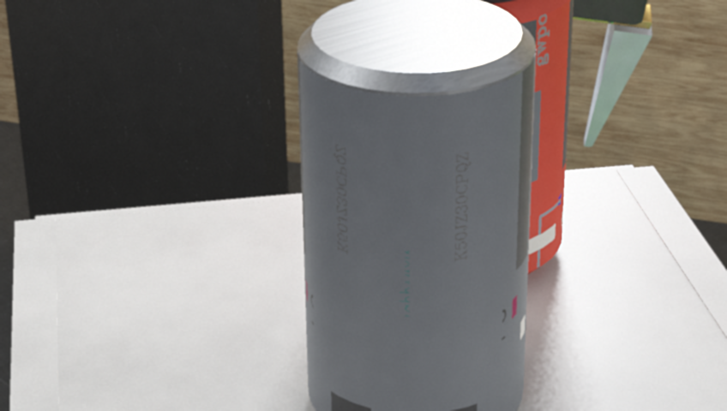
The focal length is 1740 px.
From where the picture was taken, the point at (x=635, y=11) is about 115 centimetres away.
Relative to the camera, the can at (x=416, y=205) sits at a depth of 47 centimetres.
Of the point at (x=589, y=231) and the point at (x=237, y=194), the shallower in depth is the point at (x=589, y=231).
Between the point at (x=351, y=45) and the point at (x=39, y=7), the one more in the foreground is the point at (x=351, y=45).
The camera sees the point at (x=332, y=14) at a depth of 49 centimetres.
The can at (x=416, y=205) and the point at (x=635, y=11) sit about 71 centimetres from each other.
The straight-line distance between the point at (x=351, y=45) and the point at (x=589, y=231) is 19 centimetres.
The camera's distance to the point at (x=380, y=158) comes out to 46 centimetres.
